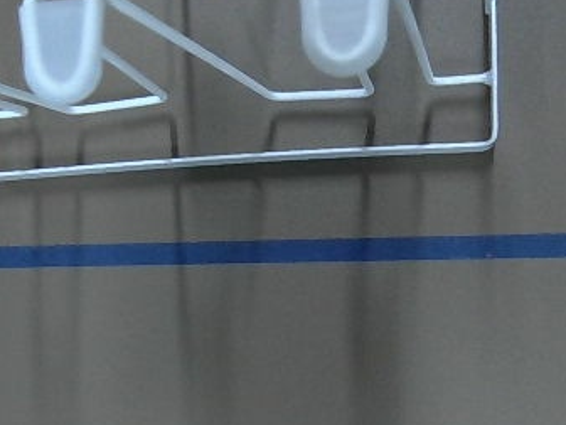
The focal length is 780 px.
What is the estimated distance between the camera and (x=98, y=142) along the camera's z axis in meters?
0.352

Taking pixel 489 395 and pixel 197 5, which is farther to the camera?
pixel 197 5

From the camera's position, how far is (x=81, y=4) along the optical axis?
190mm

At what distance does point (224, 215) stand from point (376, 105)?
0.080 meters

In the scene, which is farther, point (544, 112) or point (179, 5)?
point (179, 5)

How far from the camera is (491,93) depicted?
1.051ft

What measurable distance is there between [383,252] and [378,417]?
70 millimetres

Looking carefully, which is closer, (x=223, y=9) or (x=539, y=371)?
(x=539, y=371)

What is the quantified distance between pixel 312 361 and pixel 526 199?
112 millimetres

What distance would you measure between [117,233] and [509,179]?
17.1cm

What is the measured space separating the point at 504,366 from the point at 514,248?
0.049 metres

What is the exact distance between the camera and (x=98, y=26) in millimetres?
189

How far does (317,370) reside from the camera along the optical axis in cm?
33.0

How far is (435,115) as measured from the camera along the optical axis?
32.7 cm

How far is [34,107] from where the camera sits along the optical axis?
1.174 feet

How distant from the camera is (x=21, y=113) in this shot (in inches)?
14.03

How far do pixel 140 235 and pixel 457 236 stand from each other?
138 mm

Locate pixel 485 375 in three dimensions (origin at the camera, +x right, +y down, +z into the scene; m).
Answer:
(0.085, 0.068, 0.318)

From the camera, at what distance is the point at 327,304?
0.331 meters

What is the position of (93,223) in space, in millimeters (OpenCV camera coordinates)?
(-85, 5, 352)

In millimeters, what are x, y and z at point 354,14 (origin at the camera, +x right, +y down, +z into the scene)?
(16, -44, 177)
